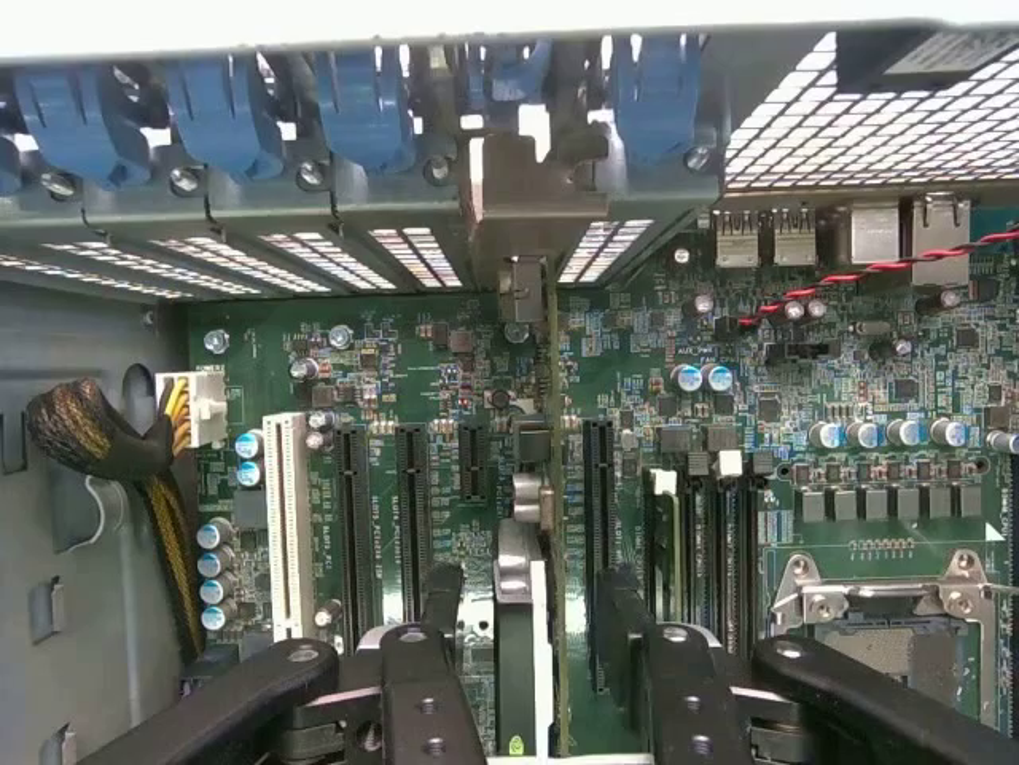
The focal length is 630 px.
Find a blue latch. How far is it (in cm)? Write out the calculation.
Position in the image: (360, 105)
Edges: (322, 117), (407, 106)
Apparent size = sqrt((407 - 322)^2 + (117 - 106)^2) = 86 px
Physical size: about 1.2 cm
Distance from the camera = focal length * physical size / apparent size = 630 * 1.2 / 86 = 8.8 cm
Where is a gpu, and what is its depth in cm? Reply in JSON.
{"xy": [524, 628], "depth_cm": 13.5}
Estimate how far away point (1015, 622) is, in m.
0.210
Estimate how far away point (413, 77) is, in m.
0.091
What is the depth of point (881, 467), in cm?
20.8
